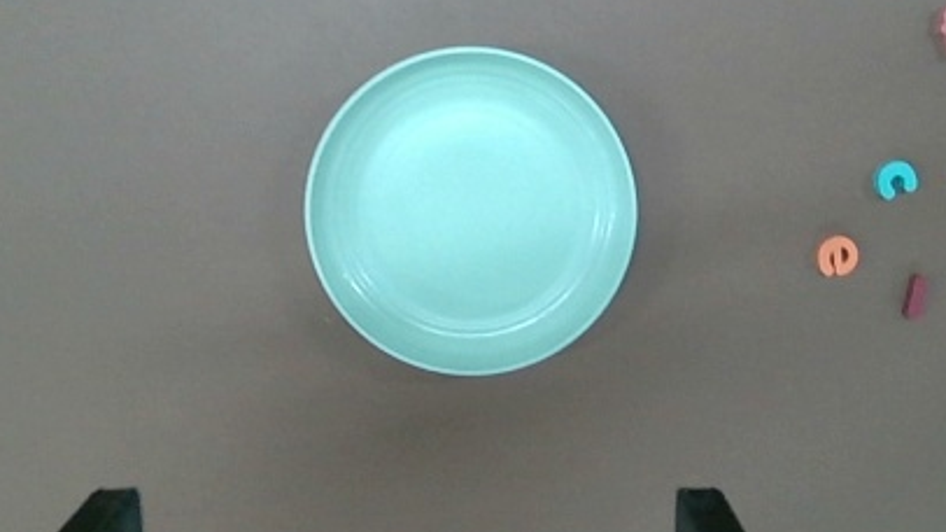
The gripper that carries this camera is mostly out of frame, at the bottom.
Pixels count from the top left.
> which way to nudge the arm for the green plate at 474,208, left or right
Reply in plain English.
In the photo, the green plate at 474,208 is found to the right of the gripper.
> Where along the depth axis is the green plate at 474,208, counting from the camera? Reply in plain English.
The green plate at 474,208 has a depth from the camera of 556mm.
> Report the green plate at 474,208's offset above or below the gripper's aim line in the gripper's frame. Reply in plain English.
The gripper-frame vertical offset from the gripper line to the green plate at 474,208 comes out to 2mm up.
